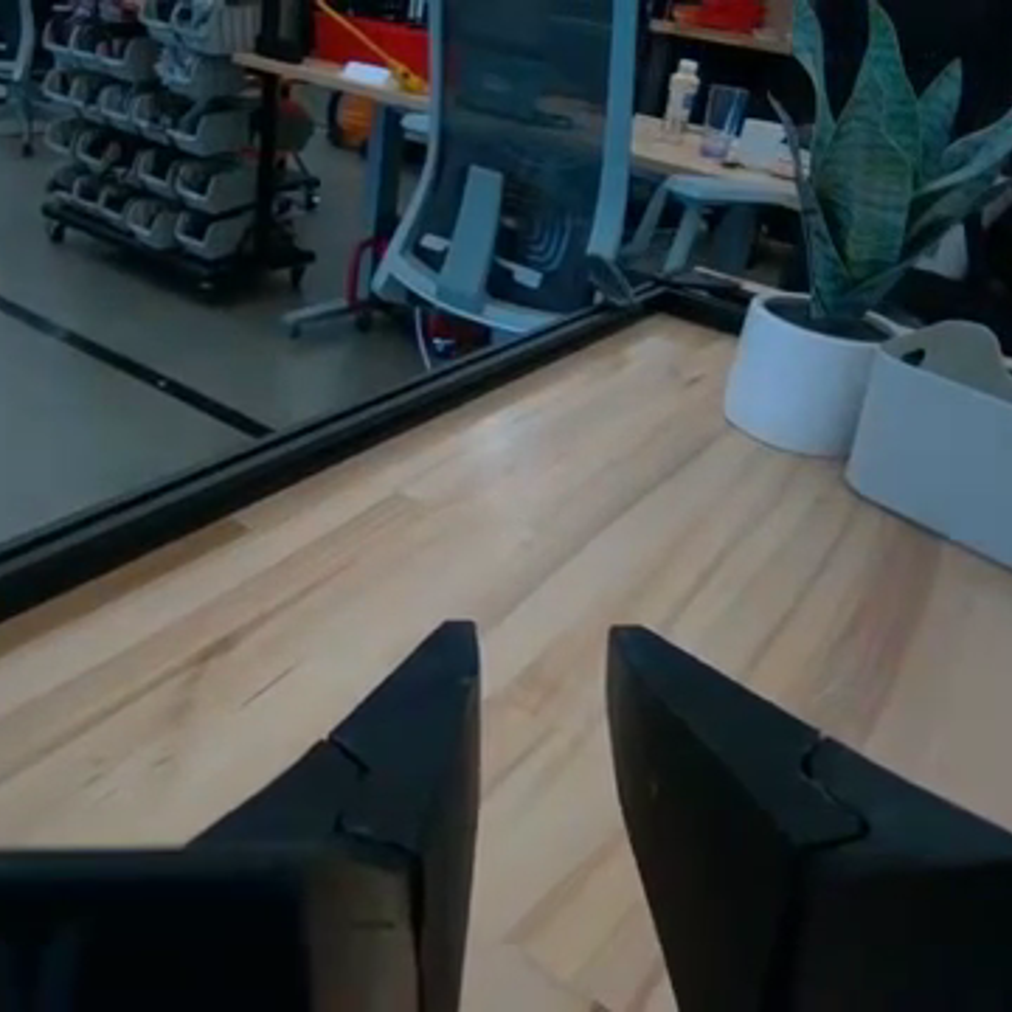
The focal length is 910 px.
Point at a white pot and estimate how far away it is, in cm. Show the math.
Position in the image: (796, 389)
Endpoints: (779, 448), (812, 332)
Size in pixels = sqrt((812 - 779)^2 + (448 - 332)^2) = 121 px
Physical size: about 7.4 cm
Depth = focal length * physical size / size in pixels = 910 * 7.4 / 121 = 55.7 cm
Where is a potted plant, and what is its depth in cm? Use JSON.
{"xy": [900, 178], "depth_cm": 49.9}
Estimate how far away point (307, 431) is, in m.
0.476
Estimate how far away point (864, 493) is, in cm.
52.1
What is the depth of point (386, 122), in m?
2.637
